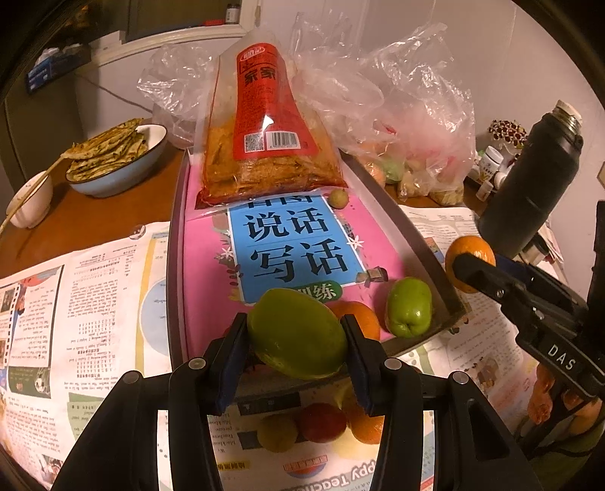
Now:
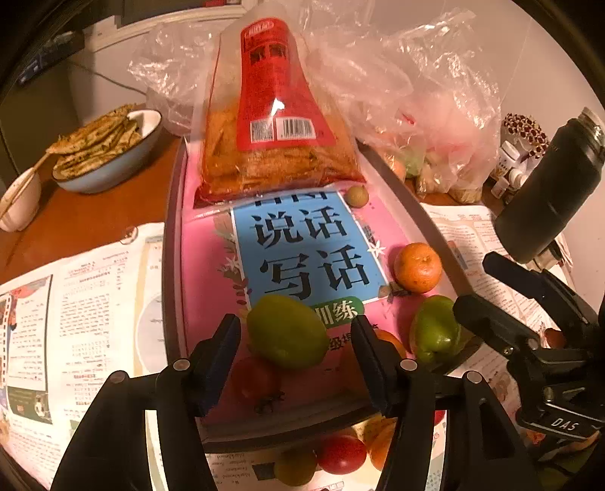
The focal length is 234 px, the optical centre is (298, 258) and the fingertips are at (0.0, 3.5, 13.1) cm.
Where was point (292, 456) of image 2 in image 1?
[274, 422]
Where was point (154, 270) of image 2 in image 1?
[159, 259]
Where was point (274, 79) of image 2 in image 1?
[264, 98]
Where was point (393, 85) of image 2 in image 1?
[369, 99]
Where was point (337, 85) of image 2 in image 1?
[320, 102]
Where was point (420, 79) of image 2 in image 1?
[393, 92]
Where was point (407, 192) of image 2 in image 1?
[385, 194]
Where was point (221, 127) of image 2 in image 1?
[219, 140]
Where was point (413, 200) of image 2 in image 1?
[389, 200]
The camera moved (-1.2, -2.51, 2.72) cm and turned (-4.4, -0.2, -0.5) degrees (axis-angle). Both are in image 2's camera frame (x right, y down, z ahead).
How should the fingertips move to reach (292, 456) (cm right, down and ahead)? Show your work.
Match in image 1: (274, 422)
Lens distortion: too large to triangulate
Depth ≈ 10.0 cm
Right of the camera ≈ -0.3 cm
Down from the camera ≈ 11.5 cm
From the fingertips = (right, down, depth) − fingertips = (-0.3, 11.5, 10.0) − (0.0, 3.5, 13.1) = (-0.3, 8.0, -3.1) cm
Between the fingers? no
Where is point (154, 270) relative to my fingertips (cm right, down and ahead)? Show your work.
Match in image 1: (159, 259)
Lens distortion: significant, but it mostly cancels in the depth
Without the rotation = (159, 259) rotated by (4.4, 0.2, 0.5) degrees = (160, 240)
Shift in y = 240 − 270 = -30 px
Pixels from centre = 240 − 258 = -18 px
Depth = (focal length × move down − pixels from centre × move ahead) ÷ shift = (234 × (-2.51) − (-18) × 2.72) ÷ (-30) = (-587.34 − (-48.96)) ÷ (-30) = -538.38 ÷ (-30) = 17.9 cm
Right of the camera ≈ -12.7 cm
Down from the camera ≈ 1.0 cm
From the fingertips = (right, down, depth) − fingertips = (-12.7, 1.0, 17.9) − (0.0, 3.5, 13.1) = (-12.7, -2.5, 4.8) cm
Between the fingers? no
